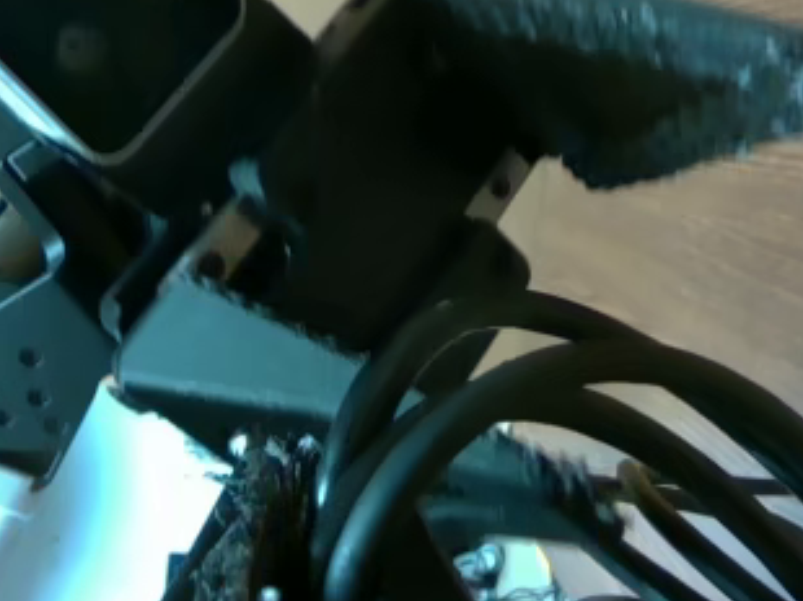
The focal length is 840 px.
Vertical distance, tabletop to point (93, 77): 32.4 cm
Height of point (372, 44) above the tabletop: 27.6 cm
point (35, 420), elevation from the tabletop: 35.4 cm
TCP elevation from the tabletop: 28.0 cm
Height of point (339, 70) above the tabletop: 28.2 cm
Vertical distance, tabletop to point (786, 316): 0.0 cm
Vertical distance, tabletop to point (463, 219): 24.9 cm
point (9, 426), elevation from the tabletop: 36.2 cm
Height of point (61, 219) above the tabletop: 35.2 cm
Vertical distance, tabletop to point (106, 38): 32.3 cm
